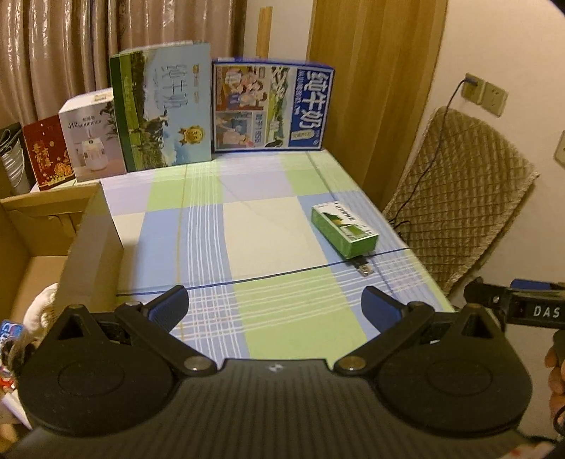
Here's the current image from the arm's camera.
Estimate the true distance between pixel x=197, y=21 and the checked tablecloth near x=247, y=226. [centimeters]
Roughly 126.6 centimeters.
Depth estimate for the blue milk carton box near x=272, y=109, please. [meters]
Looks like 0.577 meters.
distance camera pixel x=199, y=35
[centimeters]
Depth: 109.3 centimeters.
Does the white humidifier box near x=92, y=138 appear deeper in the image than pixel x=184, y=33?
nope
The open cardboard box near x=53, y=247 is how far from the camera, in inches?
The open cardboard box near x=53, y=247 sits about 12.5 inches away.
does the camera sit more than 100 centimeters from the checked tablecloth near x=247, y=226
nope
